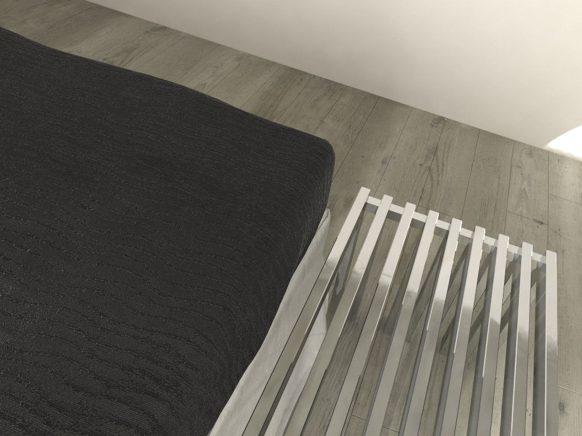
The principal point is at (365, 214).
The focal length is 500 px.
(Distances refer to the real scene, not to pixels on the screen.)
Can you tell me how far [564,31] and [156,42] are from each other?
226 centimetres

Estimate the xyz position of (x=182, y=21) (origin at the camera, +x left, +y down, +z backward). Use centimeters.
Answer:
(111, -117, -301)

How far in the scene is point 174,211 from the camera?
36.5 inches

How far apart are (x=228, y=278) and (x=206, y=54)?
2427 millimetres

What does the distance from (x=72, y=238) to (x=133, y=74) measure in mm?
540

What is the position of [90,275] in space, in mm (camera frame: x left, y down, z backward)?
(442, 98, -799)

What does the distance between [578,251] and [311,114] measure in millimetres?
1509

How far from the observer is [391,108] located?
2.89m

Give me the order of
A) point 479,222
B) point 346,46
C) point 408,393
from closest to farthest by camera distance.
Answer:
1. point 408,393
2. point 479,222
3. point 346,46

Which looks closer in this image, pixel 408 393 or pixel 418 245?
pixel 408 393

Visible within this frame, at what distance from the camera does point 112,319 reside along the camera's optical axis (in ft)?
2.48

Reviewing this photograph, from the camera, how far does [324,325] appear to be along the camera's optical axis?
1.58m

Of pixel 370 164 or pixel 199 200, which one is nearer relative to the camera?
pixel 199 200

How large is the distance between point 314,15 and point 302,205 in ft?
6.67

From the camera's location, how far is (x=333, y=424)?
36.7 inches

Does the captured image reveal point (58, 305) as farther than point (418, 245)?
No

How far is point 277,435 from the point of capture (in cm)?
140

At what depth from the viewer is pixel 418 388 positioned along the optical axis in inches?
40.1

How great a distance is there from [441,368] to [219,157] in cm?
108

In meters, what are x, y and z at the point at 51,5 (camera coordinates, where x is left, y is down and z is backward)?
(1.88, -1.25, -2.97)

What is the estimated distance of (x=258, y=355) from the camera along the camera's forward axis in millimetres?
1046

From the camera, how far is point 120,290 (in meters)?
0.79

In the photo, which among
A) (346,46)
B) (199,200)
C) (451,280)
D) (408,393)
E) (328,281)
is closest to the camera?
(199,200)
